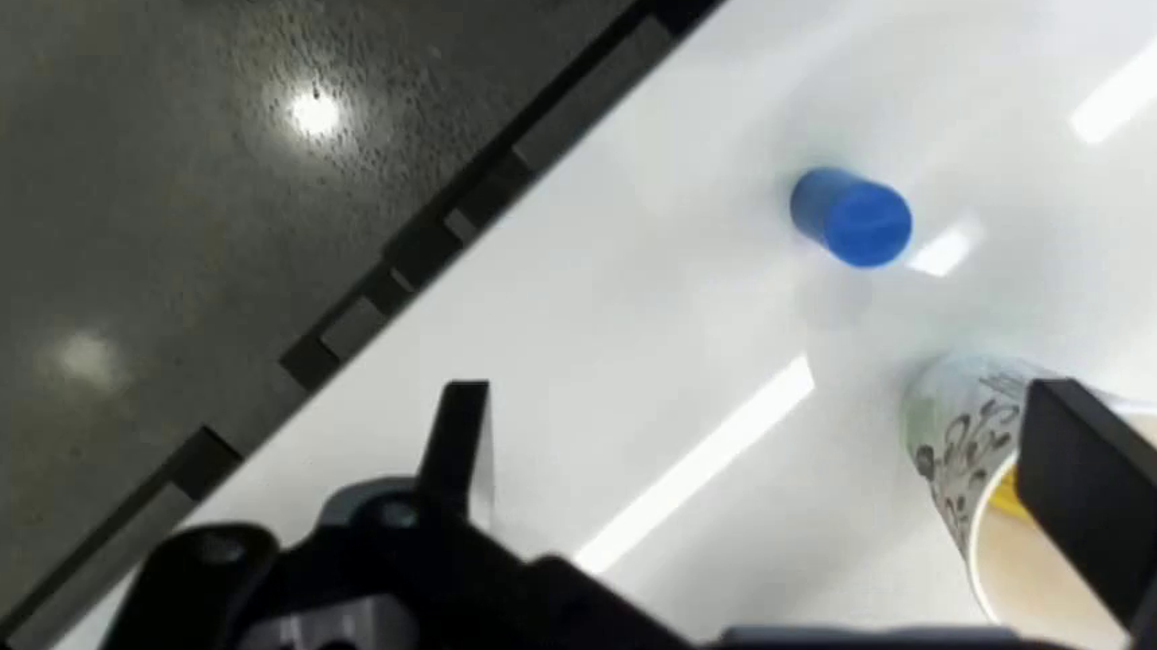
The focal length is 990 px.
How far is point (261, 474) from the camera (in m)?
0.424
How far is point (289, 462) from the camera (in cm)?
42.3
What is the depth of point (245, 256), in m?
1.282
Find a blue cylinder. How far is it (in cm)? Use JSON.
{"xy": [853, 217], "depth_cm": 33.0}
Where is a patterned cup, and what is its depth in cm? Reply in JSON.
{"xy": [969, 442], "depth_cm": 32.3}
